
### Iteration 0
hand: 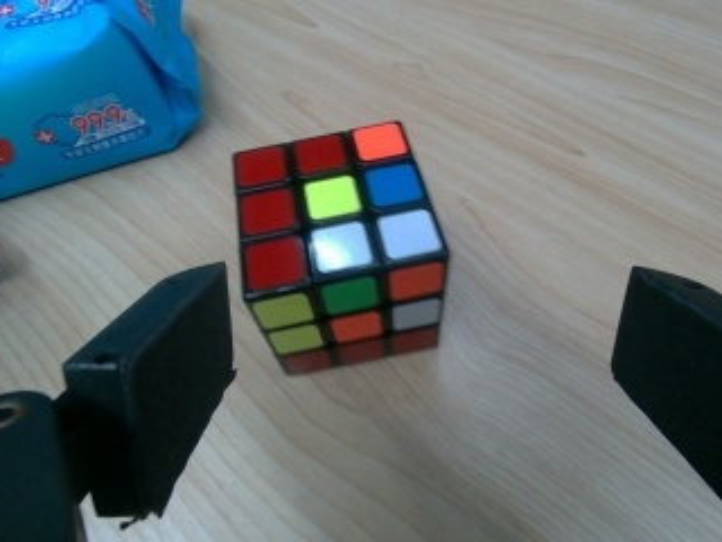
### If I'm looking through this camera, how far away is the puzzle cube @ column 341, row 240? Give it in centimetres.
13.2

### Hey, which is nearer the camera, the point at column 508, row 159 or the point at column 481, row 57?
point at column 508, row 159


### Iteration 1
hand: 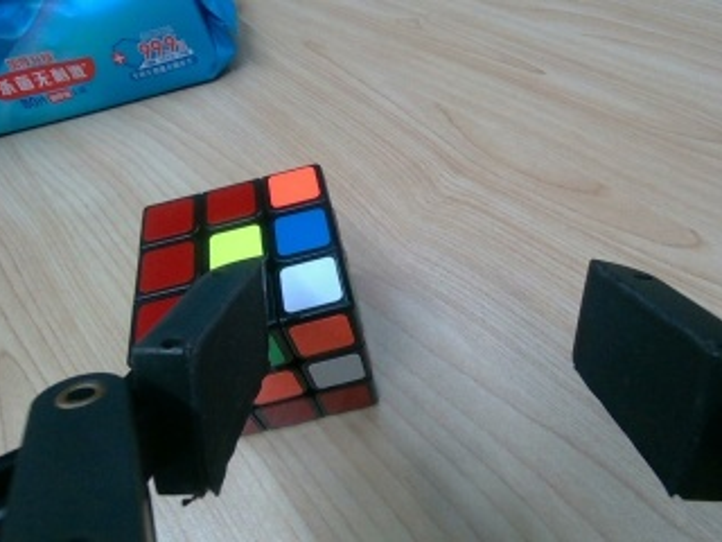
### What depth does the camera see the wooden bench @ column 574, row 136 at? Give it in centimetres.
22.6

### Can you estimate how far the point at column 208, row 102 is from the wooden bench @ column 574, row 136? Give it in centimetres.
20.3

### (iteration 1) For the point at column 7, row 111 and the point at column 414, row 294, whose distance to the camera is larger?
point at column 7, row 111

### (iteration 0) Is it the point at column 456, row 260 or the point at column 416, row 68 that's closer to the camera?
point at column 456, row 260


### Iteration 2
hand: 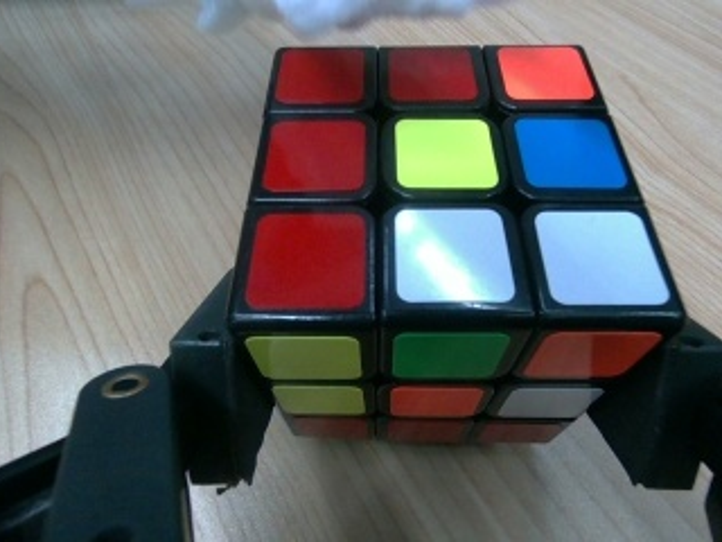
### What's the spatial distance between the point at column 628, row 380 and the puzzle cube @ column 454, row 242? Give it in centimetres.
3.2

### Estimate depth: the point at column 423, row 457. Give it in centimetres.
11.4

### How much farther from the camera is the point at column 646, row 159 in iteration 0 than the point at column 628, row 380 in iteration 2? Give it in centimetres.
14.9

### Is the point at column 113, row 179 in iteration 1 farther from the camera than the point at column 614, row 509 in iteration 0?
yes

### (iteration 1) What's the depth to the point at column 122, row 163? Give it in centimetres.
26.3

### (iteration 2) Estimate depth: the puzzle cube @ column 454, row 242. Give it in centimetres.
5.8

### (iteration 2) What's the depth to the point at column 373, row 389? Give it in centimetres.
6.9

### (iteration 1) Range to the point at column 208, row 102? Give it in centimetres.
28.9

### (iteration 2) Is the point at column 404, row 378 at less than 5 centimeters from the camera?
no

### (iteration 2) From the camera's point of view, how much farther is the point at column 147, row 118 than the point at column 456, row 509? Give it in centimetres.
7.6

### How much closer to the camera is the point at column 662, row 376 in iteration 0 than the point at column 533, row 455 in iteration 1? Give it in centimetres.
5.9

